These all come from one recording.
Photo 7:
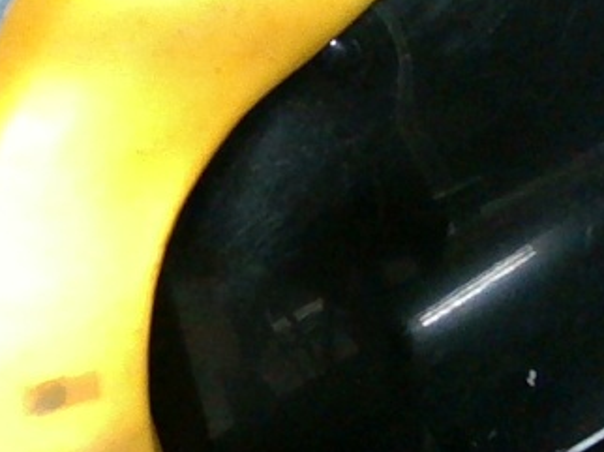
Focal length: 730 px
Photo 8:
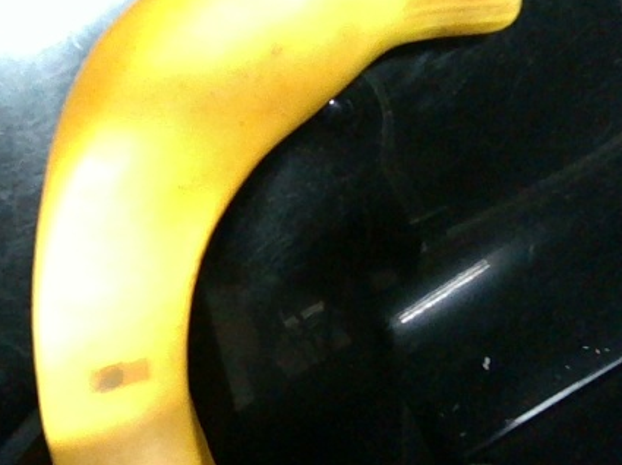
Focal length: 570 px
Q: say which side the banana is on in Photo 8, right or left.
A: Left
